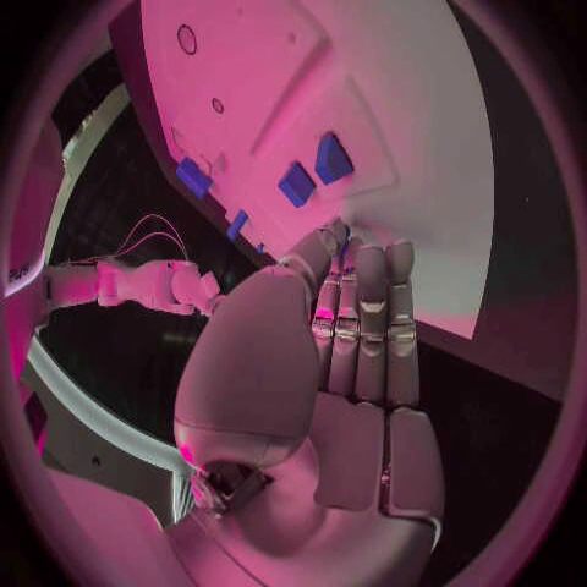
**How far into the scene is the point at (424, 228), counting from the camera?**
3.2 in

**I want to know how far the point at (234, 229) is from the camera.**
8.7 in

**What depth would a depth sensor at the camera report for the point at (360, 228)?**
4.9 in

